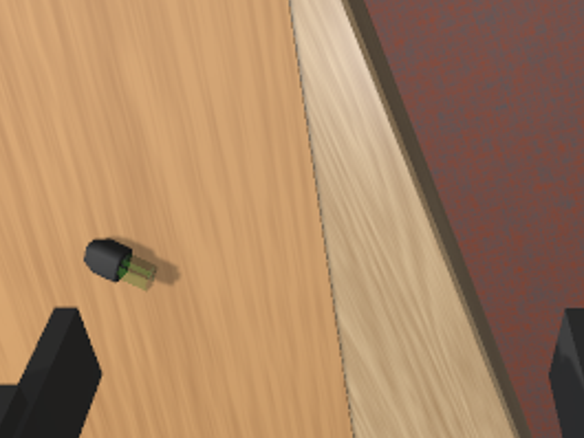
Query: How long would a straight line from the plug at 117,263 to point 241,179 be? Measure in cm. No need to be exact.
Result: Approximately 7 centimetres
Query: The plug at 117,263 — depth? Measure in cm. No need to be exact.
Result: Approximately 35 centimetres
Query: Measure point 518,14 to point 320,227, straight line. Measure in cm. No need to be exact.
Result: Approximately 65 centimetres
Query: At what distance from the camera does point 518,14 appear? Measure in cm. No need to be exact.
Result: Approximately 87 centimetres
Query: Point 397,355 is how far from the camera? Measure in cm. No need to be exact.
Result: Approximately 34 centimetres
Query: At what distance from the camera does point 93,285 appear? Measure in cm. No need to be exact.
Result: Approximately 38 centimetres
